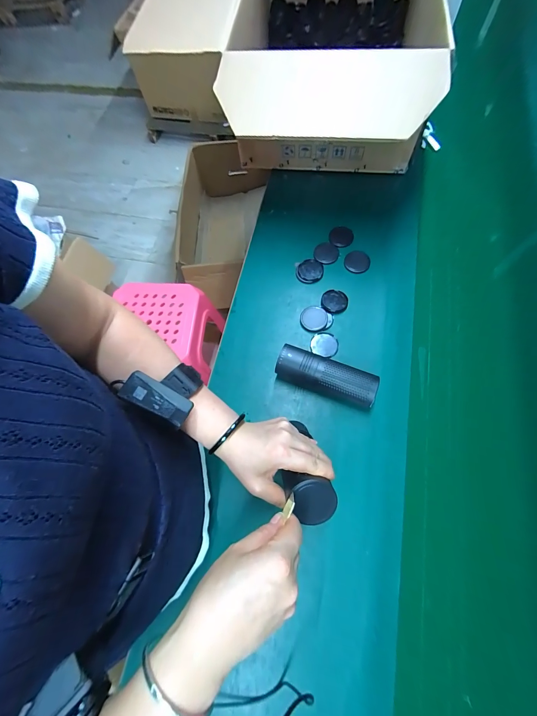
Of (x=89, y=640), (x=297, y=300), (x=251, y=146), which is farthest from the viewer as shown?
(x=251, y=146)

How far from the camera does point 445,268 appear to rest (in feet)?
5.04

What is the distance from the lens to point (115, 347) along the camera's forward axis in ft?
1.01

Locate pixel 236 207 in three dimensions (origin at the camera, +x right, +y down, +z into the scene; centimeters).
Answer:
(-16.1, -75.7, 145.0)

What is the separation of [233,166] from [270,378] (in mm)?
1295

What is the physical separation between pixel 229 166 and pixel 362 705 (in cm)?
172.7

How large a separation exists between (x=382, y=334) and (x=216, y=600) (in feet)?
1.54

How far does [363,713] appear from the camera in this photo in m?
0.37

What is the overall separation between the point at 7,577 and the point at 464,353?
1926 mm

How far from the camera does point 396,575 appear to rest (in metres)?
0.41

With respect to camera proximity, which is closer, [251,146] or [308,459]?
[308,459]

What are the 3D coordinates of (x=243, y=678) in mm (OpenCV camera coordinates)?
(-33, 421, 380)

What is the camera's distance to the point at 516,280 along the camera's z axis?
1.29 metres

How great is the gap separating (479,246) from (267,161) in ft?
4.01

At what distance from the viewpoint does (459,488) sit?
933 millimetres

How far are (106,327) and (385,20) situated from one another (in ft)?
3.76

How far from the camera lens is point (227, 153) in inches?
51.92

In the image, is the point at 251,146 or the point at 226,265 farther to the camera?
the point at 226,265

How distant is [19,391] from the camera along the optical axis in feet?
0.47

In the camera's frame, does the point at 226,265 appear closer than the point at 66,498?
No

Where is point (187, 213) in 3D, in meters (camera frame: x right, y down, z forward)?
(-0.402, -0.715, 1.432)

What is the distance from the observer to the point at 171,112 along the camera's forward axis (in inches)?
70.21

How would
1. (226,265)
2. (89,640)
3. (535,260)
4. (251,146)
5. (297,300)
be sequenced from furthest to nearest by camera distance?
(535,260) > (226,265) > (251,146) > (297,300) > (89,640)
